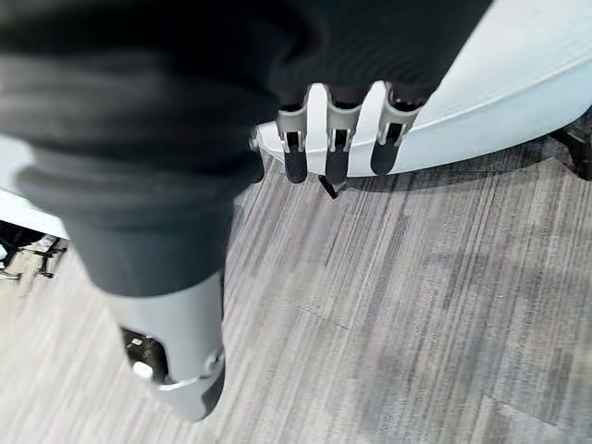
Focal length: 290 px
In camera coordinates, pixel (329, 206) has a depth of 0.87 meters.
The z-distance from the camera to pixel (473, 332) is 0.55 meters.
Of the two, pixel (511, 60) and pixel (382, 426), the one nearest the camera is pixel (511, 60).
The range from the camera to pixel (535, 285) is 0.52 meters.
Between pixel (377, 143) and pixel (256, 387), the nearer to the camera turns out to be pixel (377, 143).
The distance separating pixel (382, 426) and pixel (535, 285) is roughly 0.39 meters.
Measured in 3D, the distance from pixel (329, 206) to pixel (256, 387) is 0.54 meters.
